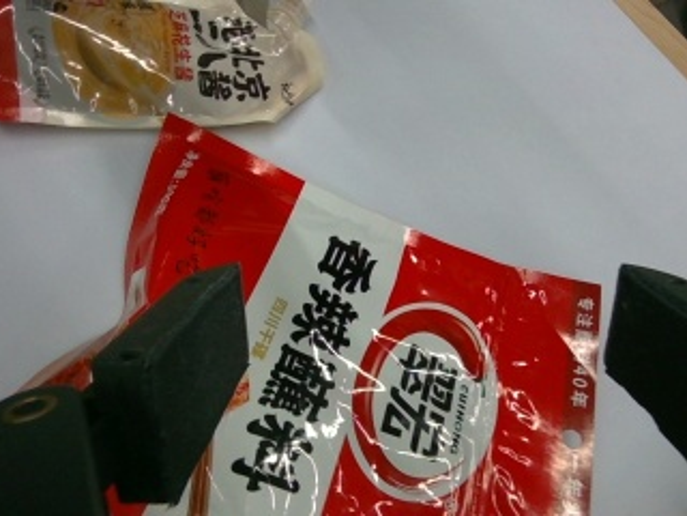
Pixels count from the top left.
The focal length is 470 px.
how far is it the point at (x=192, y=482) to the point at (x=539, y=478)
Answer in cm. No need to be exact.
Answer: 13 cm.
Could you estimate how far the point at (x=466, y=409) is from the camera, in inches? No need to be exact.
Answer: 8 in.
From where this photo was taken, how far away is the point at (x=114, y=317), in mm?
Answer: 194 mm.
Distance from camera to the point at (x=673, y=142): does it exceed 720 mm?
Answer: No.
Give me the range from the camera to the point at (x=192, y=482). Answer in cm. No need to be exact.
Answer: 16 cm.
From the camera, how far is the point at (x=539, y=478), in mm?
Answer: 183 mm.
